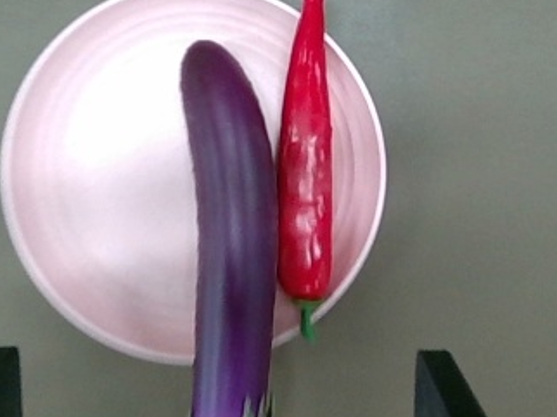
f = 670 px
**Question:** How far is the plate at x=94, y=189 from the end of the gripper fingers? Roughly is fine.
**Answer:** approx. 218 mm

